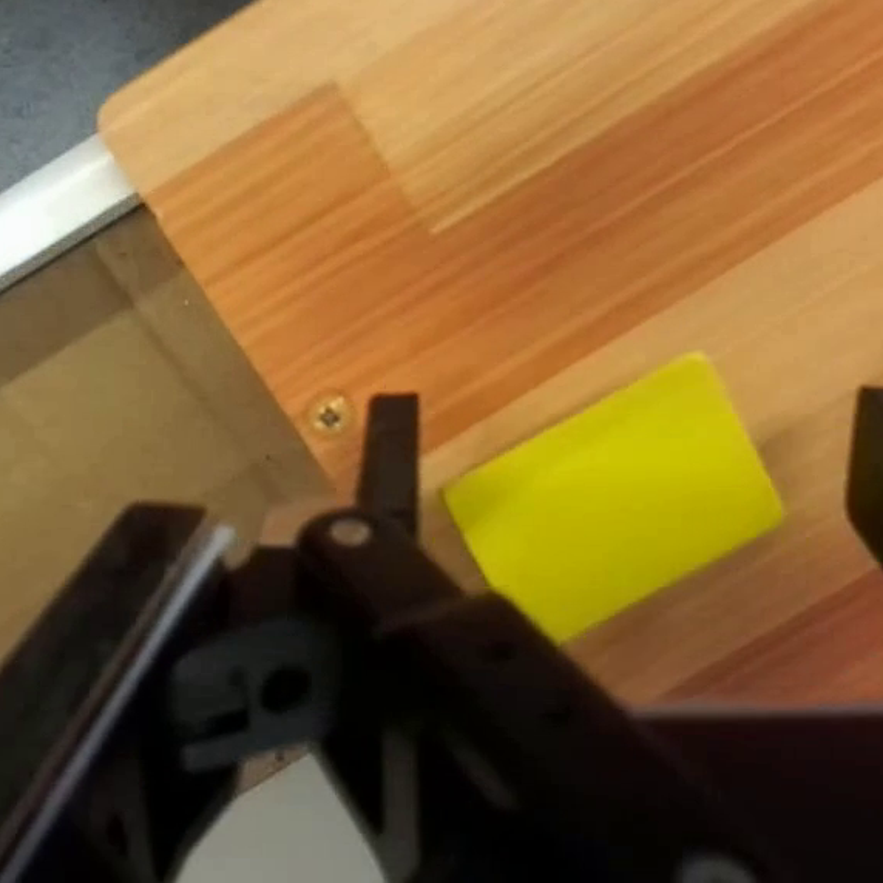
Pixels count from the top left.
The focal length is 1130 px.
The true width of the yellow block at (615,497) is 3.4 cm.
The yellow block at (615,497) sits 19.0 cm from the camera.
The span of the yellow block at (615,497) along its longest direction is 5.0 cm.
